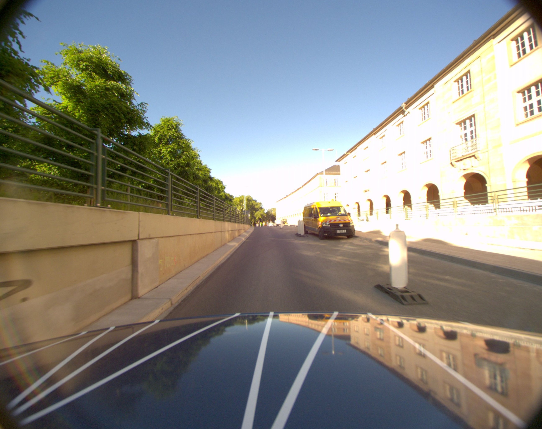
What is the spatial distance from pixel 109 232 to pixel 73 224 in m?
0.54

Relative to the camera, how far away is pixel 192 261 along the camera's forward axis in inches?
231

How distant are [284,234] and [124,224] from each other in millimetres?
14517

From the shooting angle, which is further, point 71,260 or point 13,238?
point 71,260

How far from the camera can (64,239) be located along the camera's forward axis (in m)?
2.25

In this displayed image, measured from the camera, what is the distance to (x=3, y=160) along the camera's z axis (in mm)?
10826

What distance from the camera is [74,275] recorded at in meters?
2.44

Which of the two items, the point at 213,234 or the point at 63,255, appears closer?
the point at 63,255

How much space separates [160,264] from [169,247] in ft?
1.68

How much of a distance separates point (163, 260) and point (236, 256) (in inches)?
161

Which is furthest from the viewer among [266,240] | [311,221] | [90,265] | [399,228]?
[399,228]

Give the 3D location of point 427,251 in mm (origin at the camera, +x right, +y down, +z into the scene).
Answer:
(5663, 1278, 6911)

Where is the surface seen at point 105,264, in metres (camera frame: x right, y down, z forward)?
(-2.53, 0.72, 2.88)

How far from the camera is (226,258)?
782 cm

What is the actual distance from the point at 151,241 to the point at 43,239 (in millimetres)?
1837

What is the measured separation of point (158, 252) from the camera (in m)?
4.10

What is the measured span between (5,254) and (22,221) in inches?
12.6

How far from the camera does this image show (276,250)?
929 cm

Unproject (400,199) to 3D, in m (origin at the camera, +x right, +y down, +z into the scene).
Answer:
(15.62, -2.06, 23.12)

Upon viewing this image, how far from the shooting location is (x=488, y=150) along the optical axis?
13.8m

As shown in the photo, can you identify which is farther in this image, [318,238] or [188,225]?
[318,238]

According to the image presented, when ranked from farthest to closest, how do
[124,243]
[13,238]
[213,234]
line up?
[213,234]
[124,243]
[13,238]

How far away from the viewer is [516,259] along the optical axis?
674 centimetres
